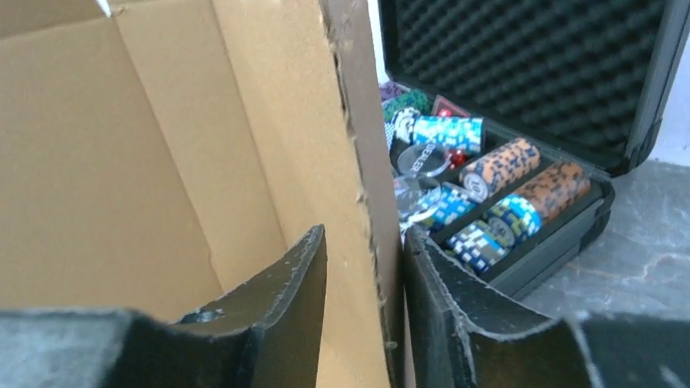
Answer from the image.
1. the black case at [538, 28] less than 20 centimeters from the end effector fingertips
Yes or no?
no
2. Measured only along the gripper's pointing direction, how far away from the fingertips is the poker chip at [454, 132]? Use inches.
9.0
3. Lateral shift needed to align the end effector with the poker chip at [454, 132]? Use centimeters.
right 8.6
